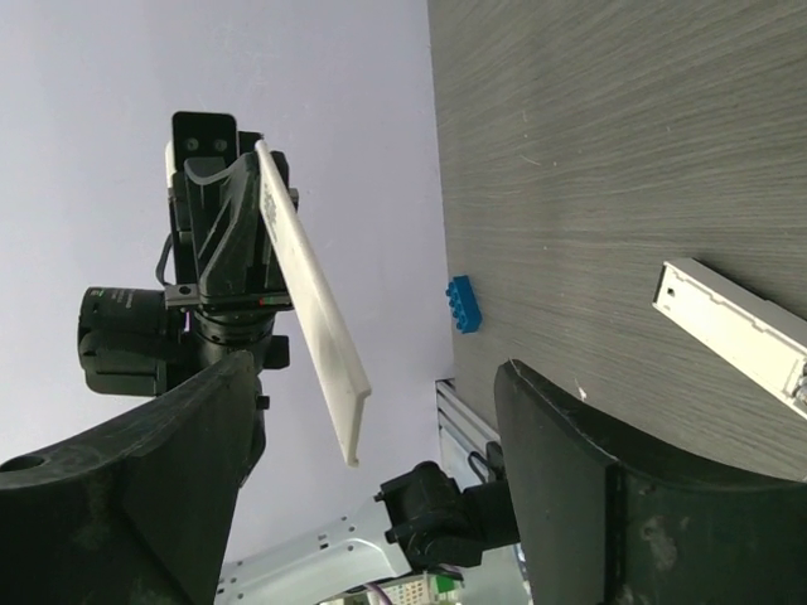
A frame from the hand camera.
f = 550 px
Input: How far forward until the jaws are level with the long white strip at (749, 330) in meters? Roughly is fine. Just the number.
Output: 0.07
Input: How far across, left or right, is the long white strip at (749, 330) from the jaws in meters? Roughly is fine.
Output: right 0.17
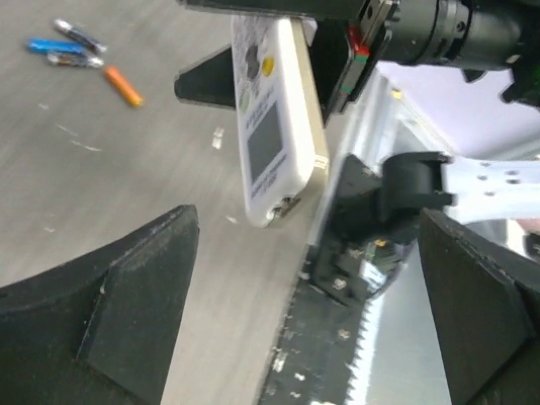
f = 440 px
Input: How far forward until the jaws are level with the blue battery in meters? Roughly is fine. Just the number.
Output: 0.23
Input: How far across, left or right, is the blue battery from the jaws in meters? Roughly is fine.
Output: left 0.23
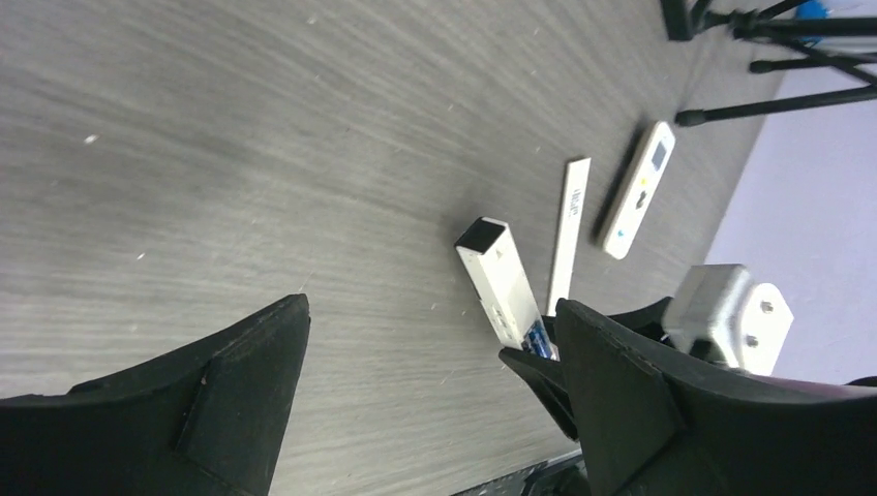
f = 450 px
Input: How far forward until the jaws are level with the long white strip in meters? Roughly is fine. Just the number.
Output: 0.20
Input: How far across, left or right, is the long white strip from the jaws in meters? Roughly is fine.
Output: right 0.12
